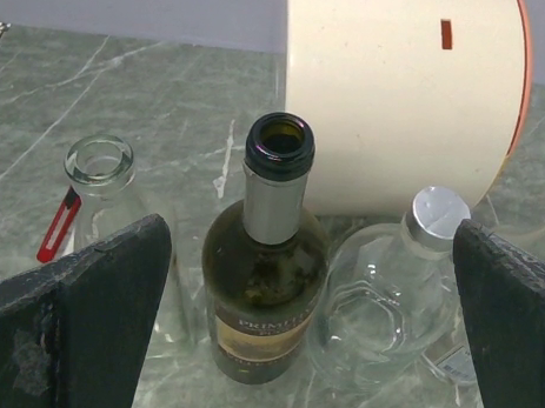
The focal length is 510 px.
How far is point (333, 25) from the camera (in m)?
0.334
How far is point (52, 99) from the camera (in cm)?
55.6
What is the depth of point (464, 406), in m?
0.440
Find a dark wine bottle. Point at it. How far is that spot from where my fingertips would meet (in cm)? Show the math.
Where the fingertips would meet: at (309, 227), depth ≈ 14.9 cm
Dark wine bottle: at (267, 240), depth ≈ 25.4 cm
Forward = object depth − fingertip depth = 25.4 − 14.9 = 10.5 cm
Right of the fingertips ≈ -2.5 cm
Down from the fingertips ≈ 1.9 cm
Distance = √(forward² + right² + down²) = √(10.5² + (-2.5)² + 1.9²) = 11.0 cm
